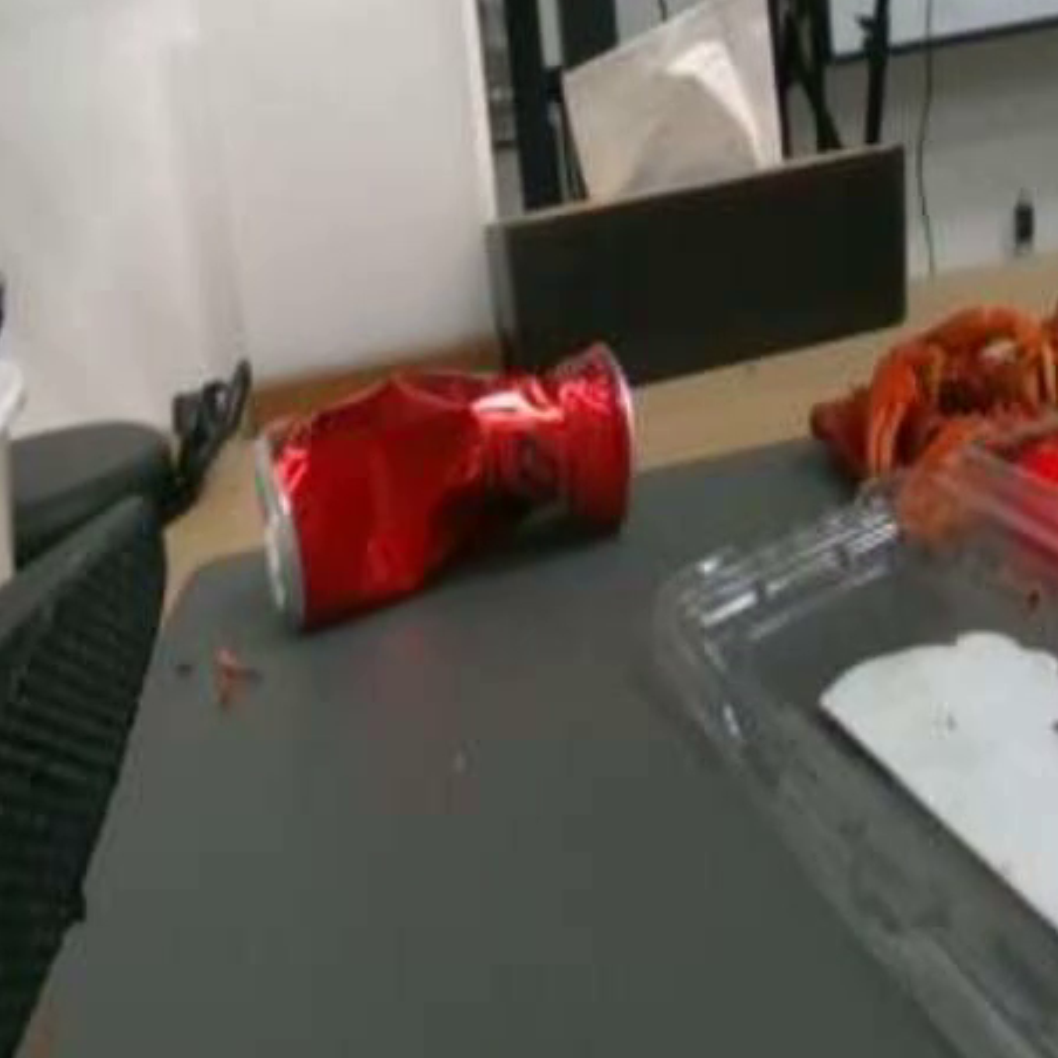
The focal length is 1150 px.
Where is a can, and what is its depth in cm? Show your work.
Pixel: (441, 471)
Edge pixels: (266, 533), (634, 408)
Span in the image = √((634 − 266)² + (533 − 408)²) = 389 px
Real span ≈ 13.8 cm
Depth = focal length × real span ÷ span in the image = 1150 × 13.8 ÷ 389 = 40.8 cm
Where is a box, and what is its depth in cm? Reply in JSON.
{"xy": [1031, 808], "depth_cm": 25.3}
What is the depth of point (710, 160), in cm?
65.6
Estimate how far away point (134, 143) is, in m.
0.694
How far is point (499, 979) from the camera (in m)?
0.243
